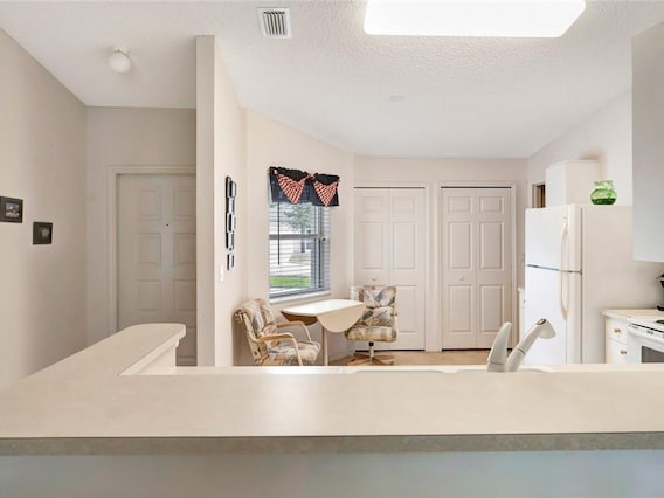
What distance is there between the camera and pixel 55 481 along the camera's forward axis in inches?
32.5

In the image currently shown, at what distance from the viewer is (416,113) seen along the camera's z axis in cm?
391

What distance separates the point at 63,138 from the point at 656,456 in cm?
391

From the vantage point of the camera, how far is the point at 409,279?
5.20m

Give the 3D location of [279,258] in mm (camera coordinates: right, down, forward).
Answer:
(-527, 100, 4278)

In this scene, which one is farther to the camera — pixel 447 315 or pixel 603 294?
pixel 447 315

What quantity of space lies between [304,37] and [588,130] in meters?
2.96

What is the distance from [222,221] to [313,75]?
49.6 inches

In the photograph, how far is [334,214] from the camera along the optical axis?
15.9 feet

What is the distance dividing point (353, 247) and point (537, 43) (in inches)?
113

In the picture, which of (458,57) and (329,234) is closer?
(458,57)

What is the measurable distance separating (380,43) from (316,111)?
1226 millimetres

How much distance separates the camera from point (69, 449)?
710 millimetres

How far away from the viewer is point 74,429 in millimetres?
738

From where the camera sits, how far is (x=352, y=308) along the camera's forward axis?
423 cm

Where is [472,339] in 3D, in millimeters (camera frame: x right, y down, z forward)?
(1710, 1103, 5252)

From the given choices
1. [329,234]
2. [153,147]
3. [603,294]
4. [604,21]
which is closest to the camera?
[604,21]

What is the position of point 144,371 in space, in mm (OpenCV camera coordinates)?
(-537, 349, 1200)

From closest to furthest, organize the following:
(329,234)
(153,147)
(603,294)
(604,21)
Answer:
(604,21) → (603,294) → (153,147) → (329,234)

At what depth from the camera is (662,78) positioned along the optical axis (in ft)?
5.15

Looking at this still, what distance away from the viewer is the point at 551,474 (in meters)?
0.87

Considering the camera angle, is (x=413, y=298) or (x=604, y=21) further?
(x=413, y=298)

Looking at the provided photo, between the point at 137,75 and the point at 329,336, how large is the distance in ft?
10.2
